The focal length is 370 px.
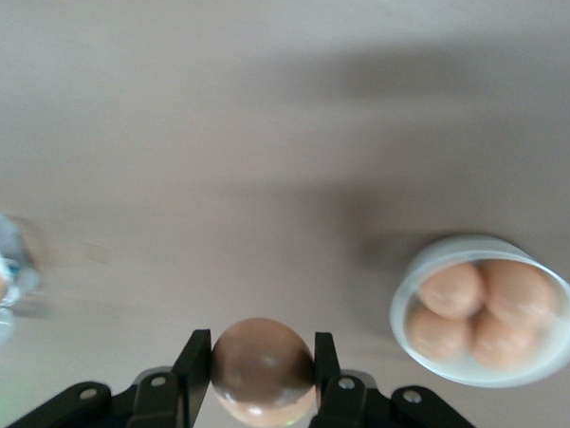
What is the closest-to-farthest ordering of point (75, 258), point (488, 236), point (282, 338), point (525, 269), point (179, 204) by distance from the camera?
point (282, 338) → point (525, 269) → point (488, 236) → point (179, 204) → point (75, 258)

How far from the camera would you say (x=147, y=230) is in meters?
0.361

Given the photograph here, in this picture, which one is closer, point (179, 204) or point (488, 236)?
point (488, 236)

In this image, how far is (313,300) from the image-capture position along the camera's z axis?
346 millimetres

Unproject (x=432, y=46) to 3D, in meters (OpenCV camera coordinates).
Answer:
(0.094, -0.106, 0.232)

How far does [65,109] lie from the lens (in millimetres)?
324

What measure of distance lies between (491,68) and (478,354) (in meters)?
0.199

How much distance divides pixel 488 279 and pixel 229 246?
0.214 m

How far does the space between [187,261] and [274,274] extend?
0.090m

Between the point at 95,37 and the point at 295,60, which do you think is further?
the point at 95,37

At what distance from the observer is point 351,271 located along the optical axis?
321 mm

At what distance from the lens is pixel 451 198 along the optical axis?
27.1cm

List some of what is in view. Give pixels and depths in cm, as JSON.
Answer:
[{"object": "egg", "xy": [263, 367], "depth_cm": 14.1}]

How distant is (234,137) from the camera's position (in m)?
0.294

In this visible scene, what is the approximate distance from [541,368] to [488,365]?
0.036 metres

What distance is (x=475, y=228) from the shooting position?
27.6 centimetres

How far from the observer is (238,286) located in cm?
36.2

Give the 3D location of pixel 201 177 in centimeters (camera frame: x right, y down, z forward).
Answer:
(-7.2, -3.1, 31.9)
